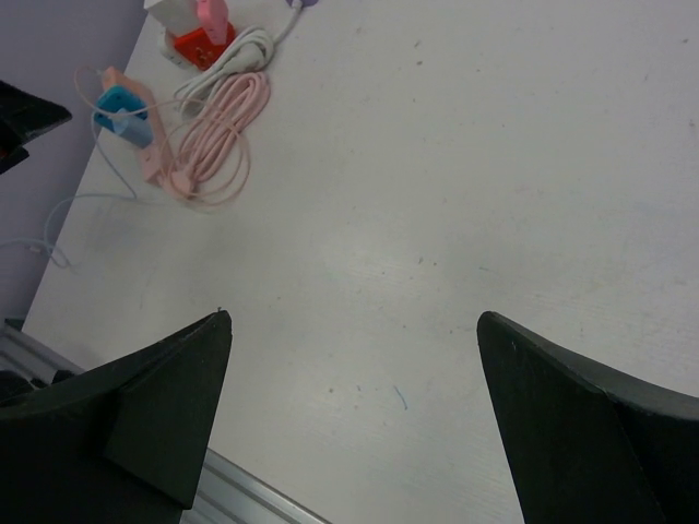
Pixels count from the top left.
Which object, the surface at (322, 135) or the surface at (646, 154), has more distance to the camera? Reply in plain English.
The surface at (322, 135) sits farther back.

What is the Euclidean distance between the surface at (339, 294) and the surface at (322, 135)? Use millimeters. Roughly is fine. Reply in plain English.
That's roughly 200 millimetres.

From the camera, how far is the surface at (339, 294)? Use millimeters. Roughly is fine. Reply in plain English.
Maybe 461 millimetres.

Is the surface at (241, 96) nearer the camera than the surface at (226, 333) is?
no

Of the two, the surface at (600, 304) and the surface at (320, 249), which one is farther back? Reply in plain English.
The surface at (320, 249) sits farther back.

